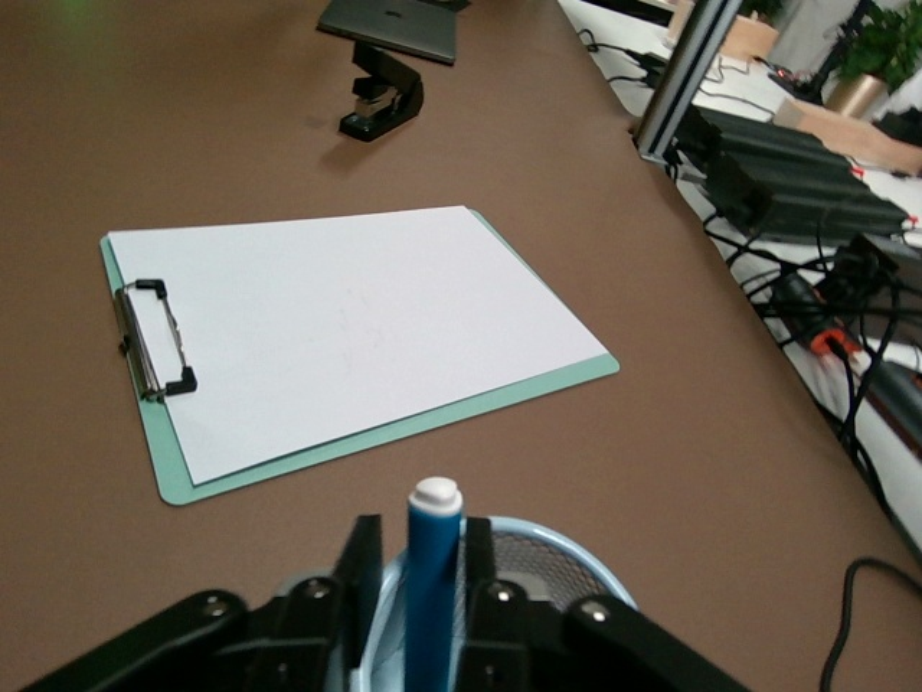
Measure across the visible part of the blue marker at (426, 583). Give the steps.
Real span ≈ 1.3 cm
Opposite edges: (407, 583), (454, 585)
Span in pixels = √((454 - 407)² + (585 - 583)²) = 47 px
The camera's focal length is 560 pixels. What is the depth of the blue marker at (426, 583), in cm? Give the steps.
Distance from the camera = focal length · real span / span in pixels = 560 · 1.3 / 47 = 15.5 cm
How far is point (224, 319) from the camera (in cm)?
34.7
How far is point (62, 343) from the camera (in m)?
0.305
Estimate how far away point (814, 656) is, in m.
0.285
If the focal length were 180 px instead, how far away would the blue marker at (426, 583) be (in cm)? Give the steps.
Distance from the camera = focal length · real span / span in pixels = 180 · 1.3 / 47 = 5.0 cm
